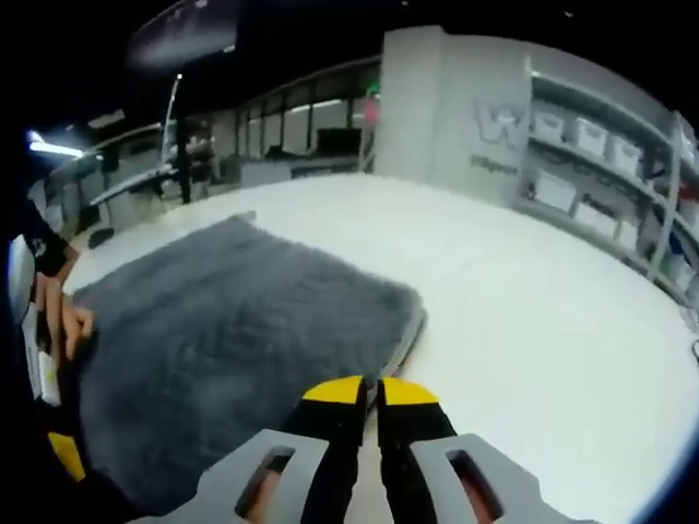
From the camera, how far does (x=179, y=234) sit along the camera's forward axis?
0.320m

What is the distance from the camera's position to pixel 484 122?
1.788 meters

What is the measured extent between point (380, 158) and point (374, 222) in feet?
7.899

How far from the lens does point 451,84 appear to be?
1.720m

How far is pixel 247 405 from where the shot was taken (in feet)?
0.338

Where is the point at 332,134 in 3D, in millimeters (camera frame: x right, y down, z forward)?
(-446, -1942, 2826)

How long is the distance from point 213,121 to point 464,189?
4857mm

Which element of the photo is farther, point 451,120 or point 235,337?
point 451,120

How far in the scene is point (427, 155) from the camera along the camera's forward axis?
2.211 metres

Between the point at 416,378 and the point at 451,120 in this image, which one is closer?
the point at 416,378

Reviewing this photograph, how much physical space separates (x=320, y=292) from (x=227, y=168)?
4989mm

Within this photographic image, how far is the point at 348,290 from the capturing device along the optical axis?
18.8cm

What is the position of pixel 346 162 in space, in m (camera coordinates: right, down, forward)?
(-0.201, -1.275, 2.452)

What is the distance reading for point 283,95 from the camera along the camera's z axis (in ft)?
11.367

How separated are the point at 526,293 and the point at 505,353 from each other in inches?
4.84

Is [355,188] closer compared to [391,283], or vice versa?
[391,283]

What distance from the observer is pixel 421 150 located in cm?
220.9
